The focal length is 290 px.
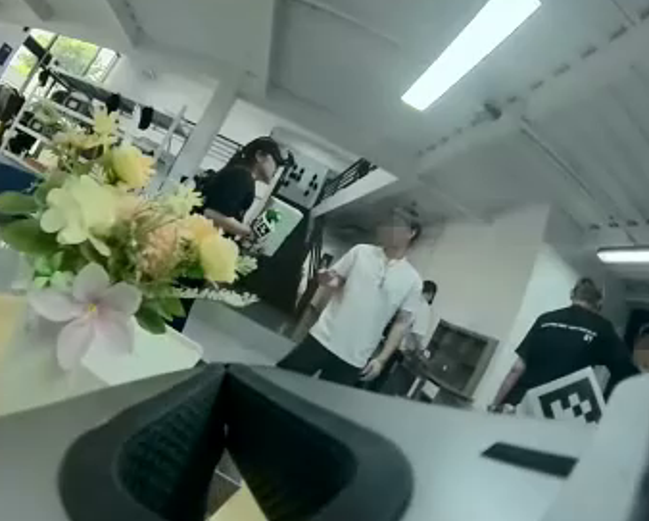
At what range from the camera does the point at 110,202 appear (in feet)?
0.489

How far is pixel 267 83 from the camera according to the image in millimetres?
2744

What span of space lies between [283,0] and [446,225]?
3818 mm

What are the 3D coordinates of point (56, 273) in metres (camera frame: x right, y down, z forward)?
(-0.160, 0.014, 0.127)

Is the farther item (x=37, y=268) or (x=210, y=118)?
(x=210, y=118)

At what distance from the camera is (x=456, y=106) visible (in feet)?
7.921

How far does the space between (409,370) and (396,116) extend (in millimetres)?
2808

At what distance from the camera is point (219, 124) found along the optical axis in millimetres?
2944

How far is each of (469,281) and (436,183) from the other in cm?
125.1

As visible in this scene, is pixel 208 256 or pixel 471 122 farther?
pixel 471 122

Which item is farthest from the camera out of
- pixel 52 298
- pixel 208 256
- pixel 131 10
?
pixel 131 10

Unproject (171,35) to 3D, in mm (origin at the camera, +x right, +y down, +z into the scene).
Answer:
(-1614, -2690, 2450)

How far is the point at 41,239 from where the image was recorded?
0.415 ft

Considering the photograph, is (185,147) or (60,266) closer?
(60,266)

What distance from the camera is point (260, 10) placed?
6.274ft

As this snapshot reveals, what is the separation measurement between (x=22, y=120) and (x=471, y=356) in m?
5.636

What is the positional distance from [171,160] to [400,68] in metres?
2.467

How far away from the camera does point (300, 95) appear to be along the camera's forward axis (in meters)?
3.082

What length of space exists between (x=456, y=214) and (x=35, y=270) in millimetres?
4897

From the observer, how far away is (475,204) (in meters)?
3.823

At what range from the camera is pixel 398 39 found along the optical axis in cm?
186.7

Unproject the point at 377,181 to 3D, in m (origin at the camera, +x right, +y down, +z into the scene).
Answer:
(0.797, -1.117, 4.255)

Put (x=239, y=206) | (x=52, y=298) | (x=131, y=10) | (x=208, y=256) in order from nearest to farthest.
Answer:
1. (x=52, y=298)
2. (x=208, y=256)
3. (x=239, y=206)
4. (x=131, y=10)
